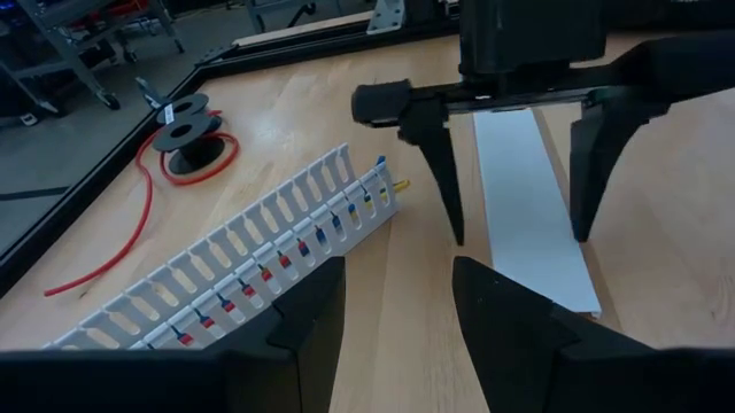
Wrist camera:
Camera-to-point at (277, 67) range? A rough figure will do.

The point at (277, 67) lies at roughly 57 centimetres from the camera.

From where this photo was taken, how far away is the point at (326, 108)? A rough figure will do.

The distance between the lens and the point at (326, 108) is 44 centimetres.

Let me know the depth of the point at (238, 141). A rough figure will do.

From the lens, the point at (238, 141) is about 43 centimetres away.

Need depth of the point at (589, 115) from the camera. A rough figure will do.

From the lens, the point at (589, 115) is about 21 centimetres away.

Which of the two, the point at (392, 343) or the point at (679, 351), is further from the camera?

Between the point at (392, 343) and the point at (679, 351), the more distant from the lens is the point at (392, 343).

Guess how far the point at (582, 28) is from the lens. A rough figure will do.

Relative to the camera, the point at (582, 28) sits at a depth of 17 centimetres.

